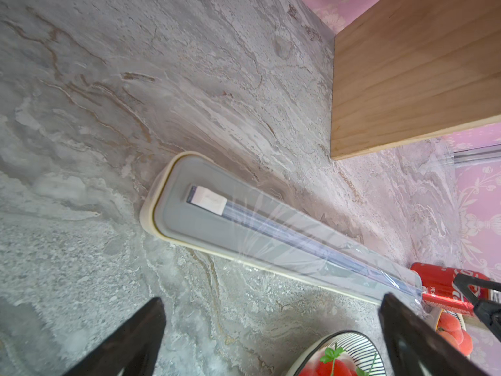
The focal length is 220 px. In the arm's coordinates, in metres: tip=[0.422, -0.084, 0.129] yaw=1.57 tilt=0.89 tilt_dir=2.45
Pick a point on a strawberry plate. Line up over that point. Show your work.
Strawberry plate: pixel (355, 342)
Where the gripper would land: (188, 265)
Offset right in the image ≈ 0.185 m
Offset up in the image ≈ -0.096 m
Image right, in the arm's axes = (cos(yaw), sin(yaw)) = (cos(1.57), sin(1.57)) = (0.001, 1.000)
Image up, in the arm's axes = (-sin(yaw), cos(yaw)) = (-1.000, 0.001)
Move = offset right × image right + offset up × image up = 0.185 × (0.001, 1.000) + (-0.096) × (-1.000, 0.001) = (0.096, 0.185) m
Goal = tip + move = (0.422, -0.084) + (0.096, 0.185) = (0.518, 0.101) m
Length of the move = √(0.096² + 0.185²) = 0.208 m
Already lined up (within 0.02 m)? 0.208 ≥ 0.02, so no
